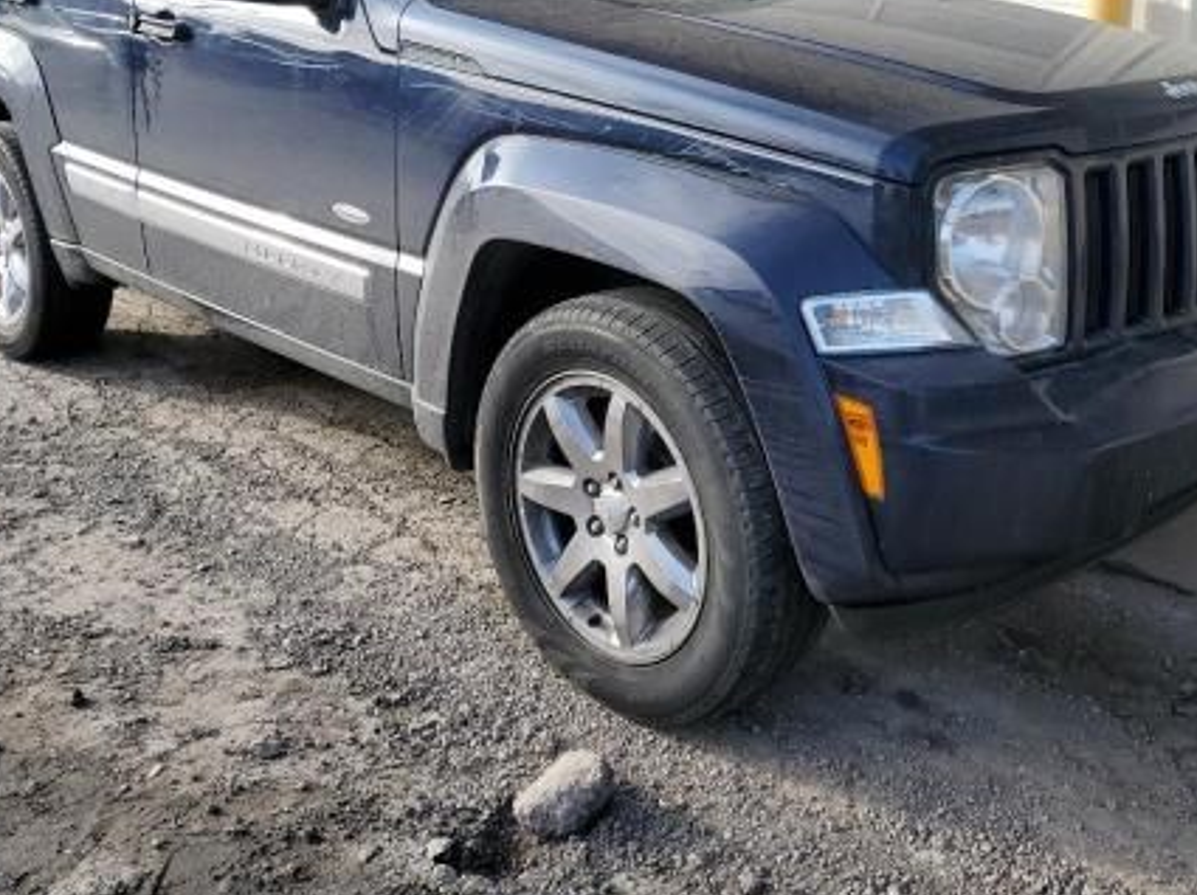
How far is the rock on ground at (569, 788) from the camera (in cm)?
266.0
